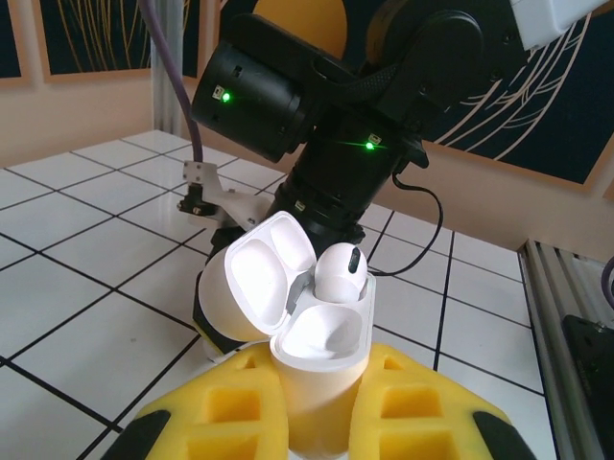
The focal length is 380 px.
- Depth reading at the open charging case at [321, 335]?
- 8.8 centimetres.
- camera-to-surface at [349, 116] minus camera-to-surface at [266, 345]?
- 13.2 centimetres.
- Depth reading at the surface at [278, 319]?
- 8.3 centimetres.
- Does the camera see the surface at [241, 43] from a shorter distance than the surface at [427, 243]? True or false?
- True.
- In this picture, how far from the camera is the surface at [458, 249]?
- 55.8 centimetres.
